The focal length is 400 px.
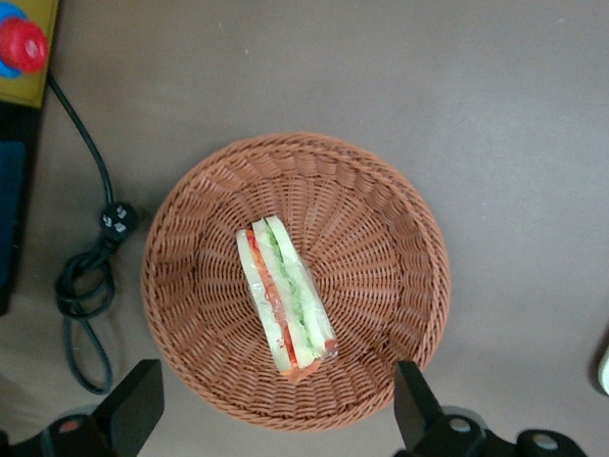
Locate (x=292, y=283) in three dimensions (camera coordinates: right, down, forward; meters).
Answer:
(-0.010, 0.048, 0.342)

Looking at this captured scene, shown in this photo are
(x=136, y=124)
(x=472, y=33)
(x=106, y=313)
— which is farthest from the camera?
(x=106, y=313)

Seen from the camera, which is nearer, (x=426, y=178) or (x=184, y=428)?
(x=426, y=178)

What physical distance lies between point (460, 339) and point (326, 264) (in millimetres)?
172

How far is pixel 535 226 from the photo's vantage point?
40.2 cm

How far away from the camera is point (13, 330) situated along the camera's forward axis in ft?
1.491

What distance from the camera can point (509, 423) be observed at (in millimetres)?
435

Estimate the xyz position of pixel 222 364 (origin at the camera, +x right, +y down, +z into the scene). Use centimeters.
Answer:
(-8.7, 14.5, 41.9)

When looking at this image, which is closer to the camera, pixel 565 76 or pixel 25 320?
pixel 565 76

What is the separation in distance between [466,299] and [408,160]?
0.161 meters

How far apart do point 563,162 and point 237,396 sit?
406 mm

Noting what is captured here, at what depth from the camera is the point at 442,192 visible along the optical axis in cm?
40.2

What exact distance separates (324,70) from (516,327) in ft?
1.104

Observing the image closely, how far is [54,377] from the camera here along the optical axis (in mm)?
461

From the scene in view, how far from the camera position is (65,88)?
409 millimetres

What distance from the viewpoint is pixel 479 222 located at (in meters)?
0.405

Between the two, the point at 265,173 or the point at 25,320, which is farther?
the point at 25,320

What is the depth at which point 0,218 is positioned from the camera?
373 mm

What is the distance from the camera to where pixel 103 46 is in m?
0.401

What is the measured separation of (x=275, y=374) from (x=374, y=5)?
1.277 feet

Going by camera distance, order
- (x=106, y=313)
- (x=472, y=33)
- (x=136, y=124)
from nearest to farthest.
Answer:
1. (x=472, y=33)
2. (x=136, y=124)
3. (x=106, y=313)

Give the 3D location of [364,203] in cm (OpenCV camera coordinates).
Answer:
(6.0, -2.5, 39.8)

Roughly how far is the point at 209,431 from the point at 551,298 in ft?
1.348
